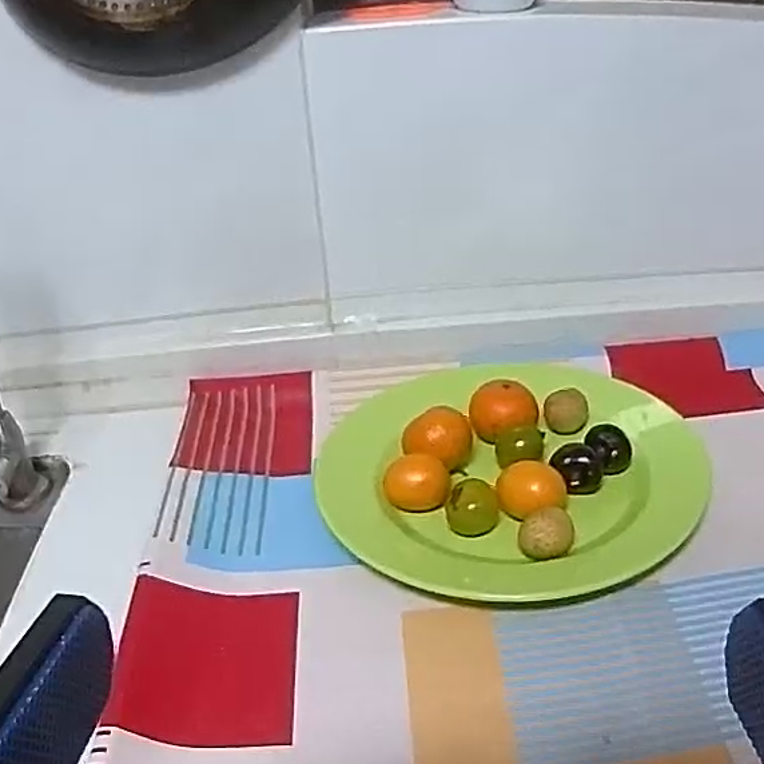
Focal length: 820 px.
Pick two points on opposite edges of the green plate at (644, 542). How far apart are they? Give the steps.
True size ≈ 21.5 cm
Opposite edges: (314, 494), (713, 475)
Size in pixels = √((713 − 314)² + (494 − 475)²) = 399 px
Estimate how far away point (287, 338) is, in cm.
54.9
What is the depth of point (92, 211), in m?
0.508
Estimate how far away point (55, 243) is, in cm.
51.7
